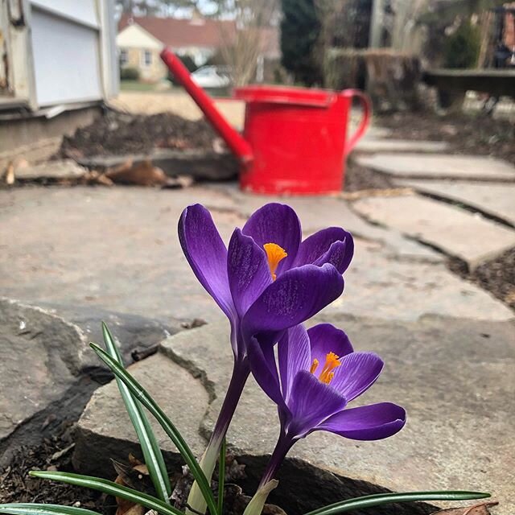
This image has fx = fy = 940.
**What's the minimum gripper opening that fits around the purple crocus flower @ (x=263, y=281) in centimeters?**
5.7 centimetres.

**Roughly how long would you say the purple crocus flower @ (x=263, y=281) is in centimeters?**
11.5 centimetres.

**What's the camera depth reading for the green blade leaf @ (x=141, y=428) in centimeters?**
37.3 centimetres.

